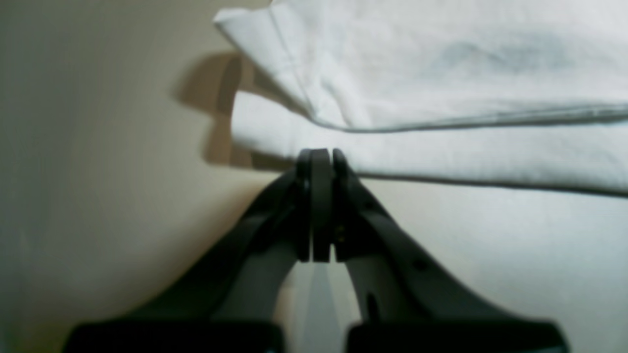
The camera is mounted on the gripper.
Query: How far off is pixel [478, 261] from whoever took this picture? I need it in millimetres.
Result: About 120 mm.
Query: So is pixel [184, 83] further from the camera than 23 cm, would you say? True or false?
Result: false
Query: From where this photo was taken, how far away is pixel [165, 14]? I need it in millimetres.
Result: Depth: 186 mm.
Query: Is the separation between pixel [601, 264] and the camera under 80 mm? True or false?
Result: false
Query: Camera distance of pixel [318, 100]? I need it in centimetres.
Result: About 13.5 cm from the camera.
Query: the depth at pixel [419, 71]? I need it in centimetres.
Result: Approximately 14.6 cm.
